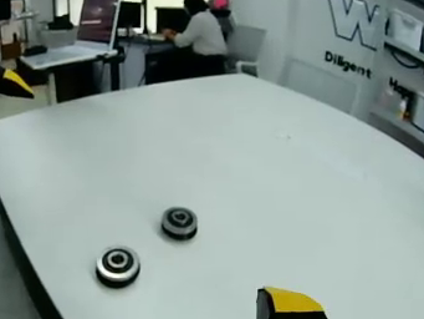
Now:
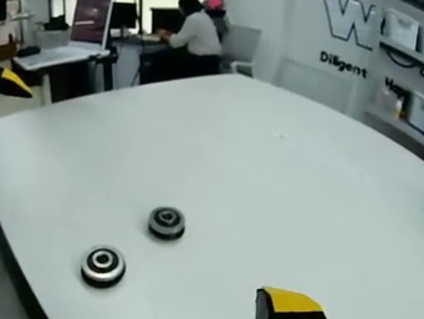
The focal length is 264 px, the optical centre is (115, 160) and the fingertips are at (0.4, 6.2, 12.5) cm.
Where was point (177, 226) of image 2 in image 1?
[189, 226]
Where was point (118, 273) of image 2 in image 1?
[132, 274]
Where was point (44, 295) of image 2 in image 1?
[58, 295]
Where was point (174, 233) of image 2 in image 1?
[187, 233]
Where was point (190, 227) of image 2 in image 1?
[201, 227]
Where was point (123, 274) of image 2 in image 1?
[138, 275]
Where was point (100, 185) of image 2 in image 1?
[111, 185]
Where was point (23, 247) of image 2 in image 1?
[35, 247]
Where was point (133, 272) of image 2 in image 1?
[147, 272]
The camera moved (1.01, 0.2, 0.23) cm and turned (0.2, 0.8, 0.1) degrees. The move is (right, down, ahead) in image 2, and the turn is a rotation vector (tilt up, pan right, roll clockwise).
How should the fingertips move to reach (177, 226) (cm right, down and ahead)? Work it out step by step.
In image 1: (189, 226)
Lens distortion: small
Without the rotation = (189, 226) rotated by (-0.2, -0.8, -0.1) degrees = (185, 227)
Shift in x = 185 - 177 = 8 px, too small to triangulate
Depth: about 28.1 cm
Right of the camera: about 6.9 cm
Down from the camera: about 7.3 cm
Offset = (right, down, depth) - fingertips = (6.9, 7.3, 28.1) - (0.4, 6.2, 12.5) = (6.5, 1.1, 15.6) cm
If I closed now, would that point be between the fingertips? no
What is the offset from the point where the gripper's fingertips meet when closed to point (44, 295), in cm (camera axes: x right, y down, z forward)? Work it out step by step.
In image 1: (58, 295)
Lens distortion: too large to triangulate
Depth: about 22.1 cm
Right of the camera: about -6.7 cm
Down from the camera: about 12.9 cm
Offset = (right, down, depth) - fingertips = (-6.7, 12.9, 22.1) - (0.4, 6.2, 12.5) = (-7.1, 6.7, 9.6) cm
If I closed now, would that point be between the fingertips? no
